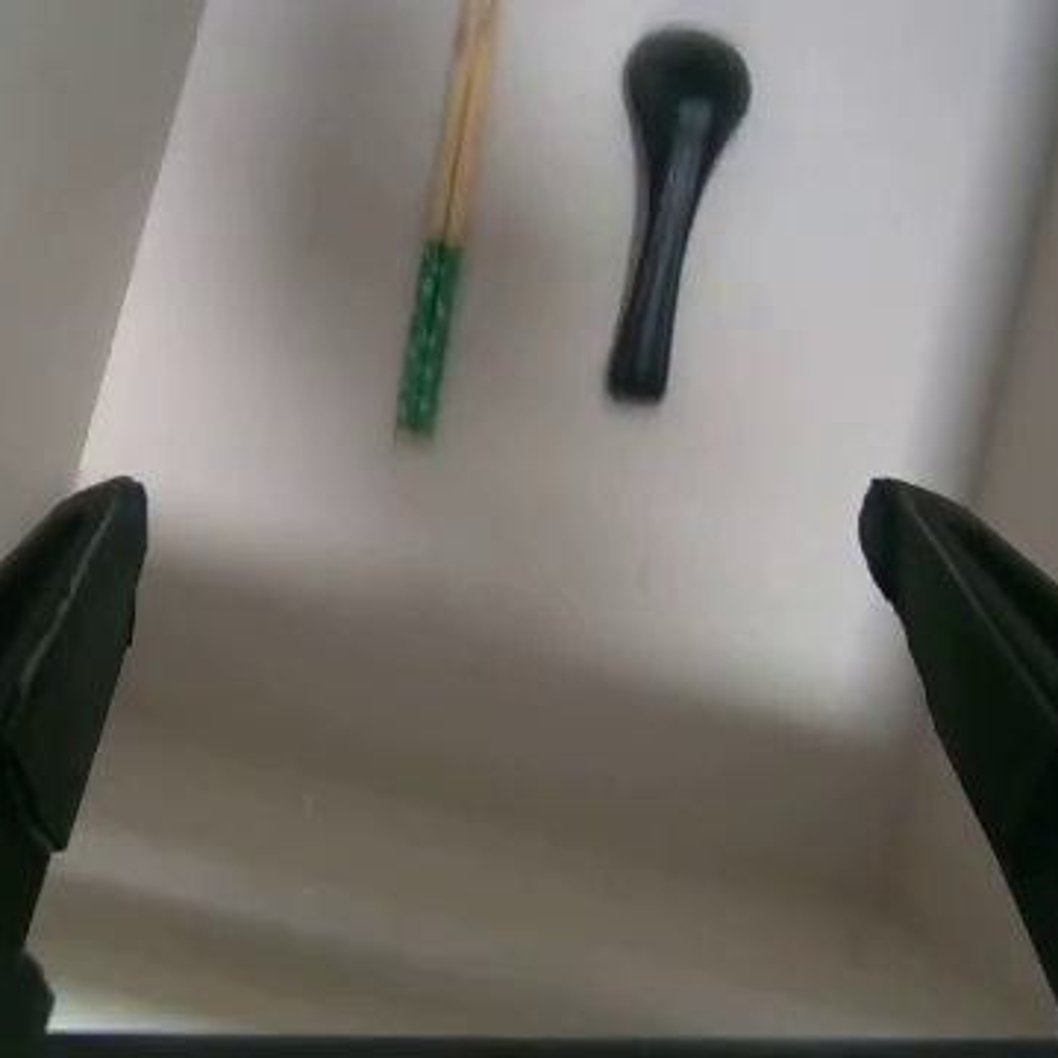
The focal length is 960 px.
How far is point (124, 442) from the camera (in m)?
0.357
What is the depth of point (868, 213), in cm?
36.2
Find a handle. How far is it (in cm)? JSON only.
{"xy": [642, 342], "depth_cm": 35.4}
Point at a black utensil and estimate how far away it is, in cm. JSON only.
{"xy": [689, 77], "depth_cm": 35.3}
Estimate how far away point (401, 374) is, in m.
0.360
